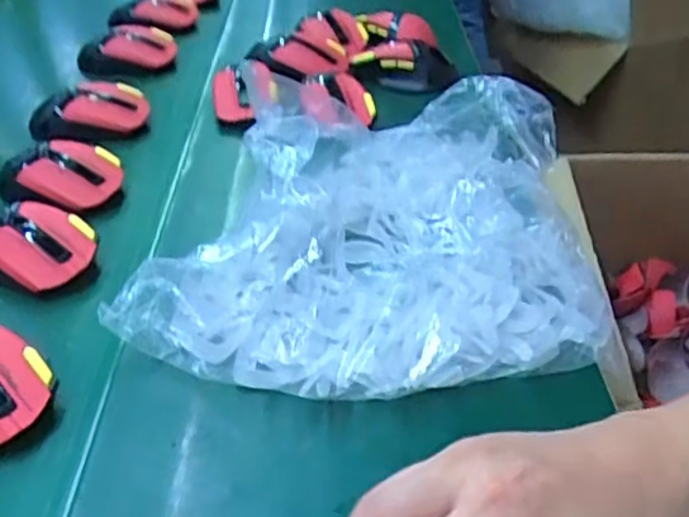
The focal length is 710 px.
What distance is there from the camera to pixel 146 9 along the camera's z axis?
3.242 feet

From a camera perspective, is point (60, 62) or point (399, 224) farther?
point (60, 62)

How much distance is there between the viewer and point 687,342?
752 mm

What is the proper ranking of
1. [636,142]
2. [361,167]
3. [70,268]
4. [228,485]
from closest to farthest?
[228,485] → [70,268] → [361,167] → [636,142]

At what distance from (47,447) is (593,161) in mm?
602

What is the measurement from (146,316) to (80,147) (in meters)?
0.247

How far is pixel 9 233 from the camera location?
1.687 feet

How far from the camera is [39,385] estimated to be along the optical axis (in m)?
0.409

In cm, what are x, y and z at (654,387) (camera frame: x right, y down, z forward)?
(32.1, 13.3, 73.3)

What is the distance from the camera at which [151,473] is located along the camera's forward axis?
38.3 centimetres

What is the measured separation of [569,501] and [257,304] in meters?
0.249

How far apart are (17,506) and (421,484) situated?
228 millimetres

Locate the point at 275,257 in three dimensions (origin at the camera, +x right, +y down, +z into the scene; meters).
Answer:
(-0.049, 0.000, 0.498)

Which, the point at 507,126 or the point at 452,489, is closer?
the point at 452,489

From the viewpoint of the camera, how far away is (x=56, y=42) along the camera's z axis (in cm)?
115.4

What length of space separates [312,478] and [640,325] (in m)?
0.525

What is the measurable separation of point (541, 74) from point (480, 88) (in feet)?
4.909

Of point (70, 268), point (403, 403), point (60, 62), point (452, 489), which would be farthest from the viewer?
point (60, 62)

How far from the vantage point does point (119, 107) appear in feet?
2.342

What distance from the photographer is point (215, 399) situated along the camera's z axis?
0.418 metres

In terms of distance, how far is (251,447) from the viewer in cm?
39.0

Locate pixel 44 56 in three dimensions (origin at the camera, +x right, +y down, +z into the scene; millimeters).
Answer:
(-503, -339, 1183)
